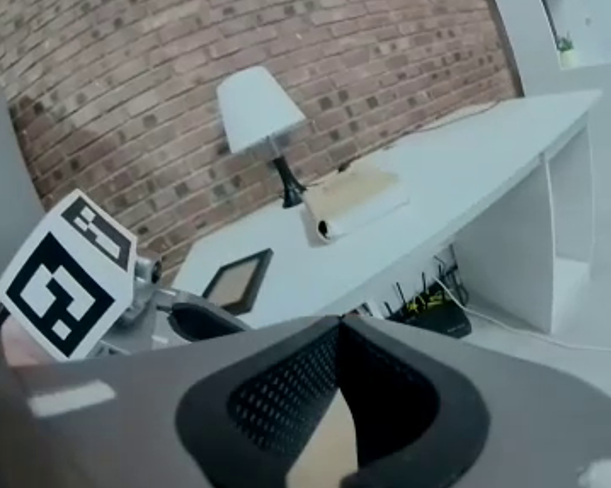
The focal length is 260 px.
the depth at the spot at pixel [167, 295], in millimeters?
213
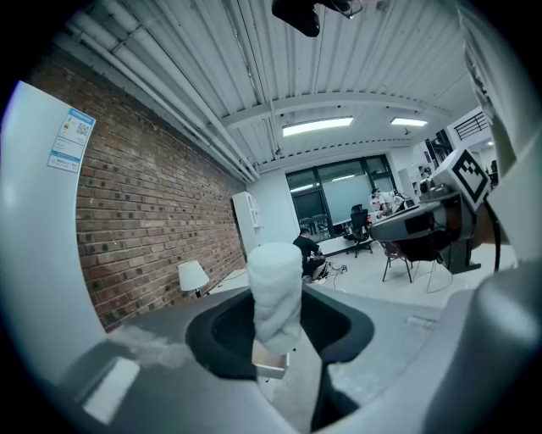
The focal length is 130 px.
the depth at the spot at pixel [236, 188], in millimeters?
2662
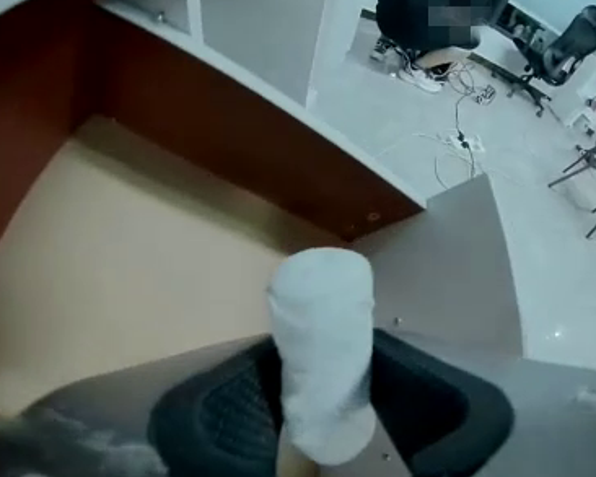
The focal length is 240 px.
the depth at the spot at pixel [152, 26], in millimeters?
91
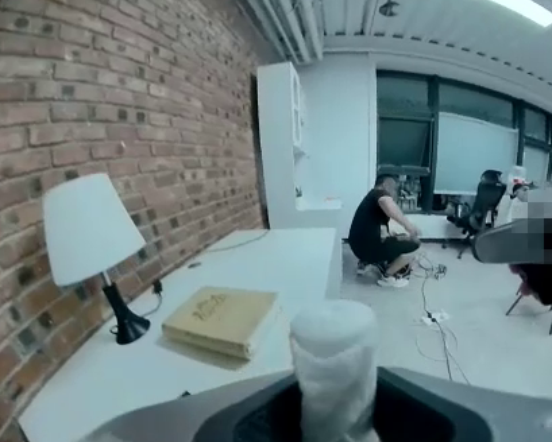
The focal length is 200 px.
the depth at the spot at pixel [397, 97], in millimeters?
2371
